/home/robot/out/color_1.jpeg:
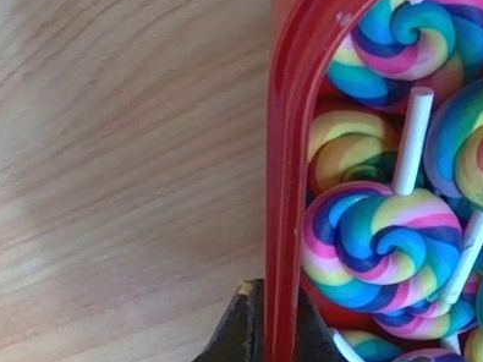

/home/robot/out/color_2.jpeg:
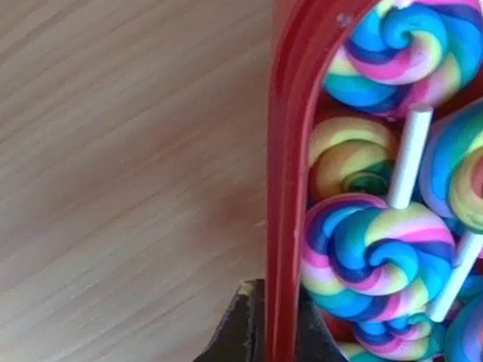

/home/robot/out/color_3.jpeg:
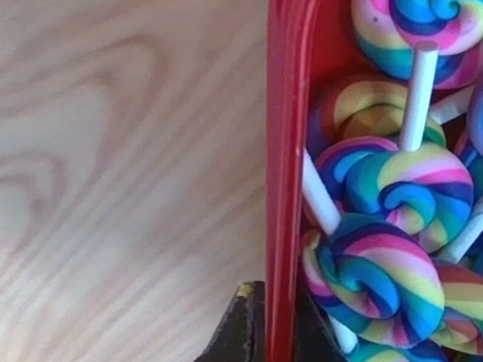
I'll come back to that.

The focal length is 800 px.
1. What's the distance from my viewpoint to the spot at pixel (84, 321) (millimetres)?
169
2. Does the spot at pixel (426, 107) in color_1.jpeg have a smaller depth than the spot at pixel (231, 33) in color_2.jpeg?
yep
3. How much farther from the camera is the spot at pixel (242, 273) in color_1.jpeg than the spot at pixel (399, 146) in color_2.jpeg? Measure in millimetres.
31
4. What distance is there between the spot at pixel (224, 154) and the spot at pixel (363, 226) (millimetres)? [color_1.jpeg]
33
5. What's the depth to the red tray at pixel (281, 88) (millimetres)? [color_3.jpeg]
100
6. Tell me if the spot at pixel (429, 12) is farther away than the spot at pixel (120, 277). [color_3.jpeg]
nope
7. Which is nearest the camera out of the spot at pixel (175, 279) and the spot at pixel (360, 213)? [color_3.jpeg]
spot at pixel (360, 213)
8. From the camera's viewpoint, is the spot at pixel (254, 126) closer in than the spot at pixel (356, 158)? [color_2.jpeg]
nope
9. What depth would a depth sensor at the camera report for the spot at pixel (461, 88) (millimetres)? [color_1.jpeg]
130
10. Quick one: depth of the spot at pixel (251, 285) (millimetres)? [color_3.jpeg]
143
